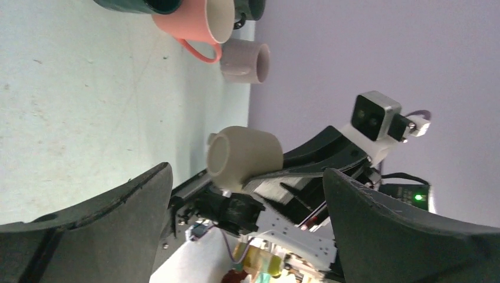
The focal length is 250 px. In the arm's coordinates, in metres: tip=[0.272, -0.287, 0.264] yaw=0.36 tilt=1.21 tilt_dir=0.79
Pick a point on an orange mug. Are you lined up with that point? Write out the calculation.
Orange mug: pixel (200, 23)
Spot straight below the gripper: left of the image
Gap right in the image ≈ 0.203 m
Gap up in the image ≈ 0.071 m
Image right, in the arm's axes = (cos(yaw), sin(yaw)) = (cos(0.36), sin(0.36)) = (0.936, 0.352)
Image up, in the arm's axes = (-sin(yaw), cos(yaw)) = (-0.352, 0.936)
Move = gap right * image right + gap up * image up = 0.203 * (0.936, 0.352) + 0.071 * (-0.352, 0.936) = (0.165, 0.138) m
Target = tip + move = (0.272, -0.287) + (0.165, 0.138) = (0.437, -0.149) m
Length of the move = sqrt(0.165^2 + 0.138^2) = 0.215 m
Lined up (within 0.02 m)? 0.215 >= 0.02, so no
